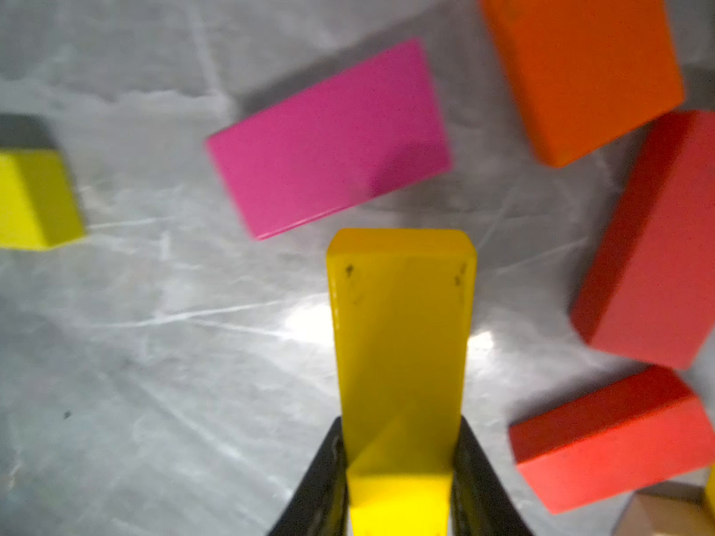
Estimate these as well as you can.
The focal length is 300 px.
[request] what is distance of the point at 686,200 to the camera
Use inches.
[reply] ~2.6 inches
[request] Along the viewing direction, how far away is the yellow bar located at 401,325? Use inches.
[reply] ~2.6 inches
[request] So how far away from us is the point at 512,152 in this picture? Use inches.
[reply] ~3.2 inches
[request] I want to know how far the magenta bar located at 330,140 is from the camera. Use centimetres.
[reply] ~7.8 centimetres
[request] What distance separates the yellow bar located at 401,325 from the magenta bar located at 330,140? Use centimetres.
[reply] ~4.7 centimetres
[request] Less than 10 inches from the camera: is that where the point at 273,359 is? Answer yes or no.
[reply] Yes
